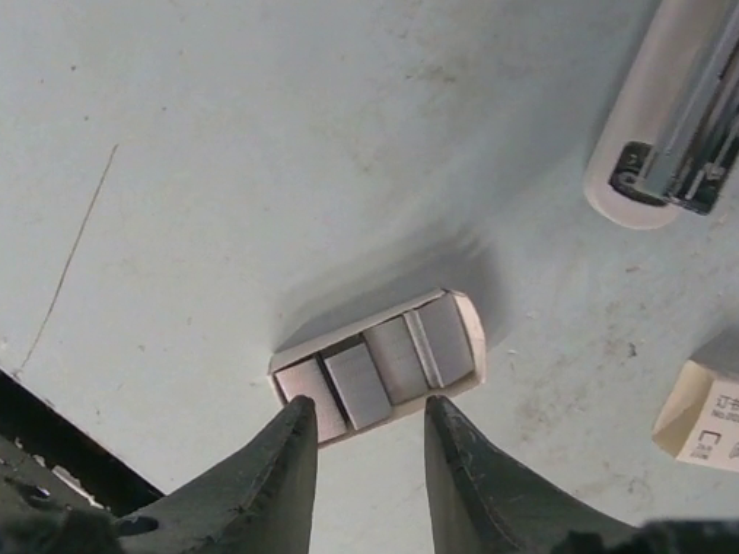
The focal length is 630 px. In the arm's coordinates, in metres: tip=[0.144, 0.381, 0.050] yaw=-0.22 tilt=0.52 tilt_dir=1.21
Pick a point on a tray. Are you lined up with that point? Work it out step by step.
Tray: at (292, 378)
Going straight down, the gripper lands at: (360, 358)
Error right in the image ≈ -0.020 m
Error up in the image ≈ -0.007 m
Image right, in the arm's axes = (cos(yaw), sin(yaw)) = (cos(-0.22), sin(-0.22)) = (0.976, -0.218)
Image up, in the arm's axes = (-sin(yaw), cos(yaw)) = (0.218, 0.976)
Move = error right * image right + error up * image up = -0.020 * (0.976, -0.218) + (-0.007) * (0.218, 0.976) = (-0.021, -0.002) m
Target = tip + move = (0.144, 0.381) + (-0.021, -0.002) = (0.123, 0.379) m
Length of the move = sqrt((-0.021)^2 + (-0.002)^2) = 0.021 m
Lined up (within 0.02 m)? 0.021 >= 0.02, so no
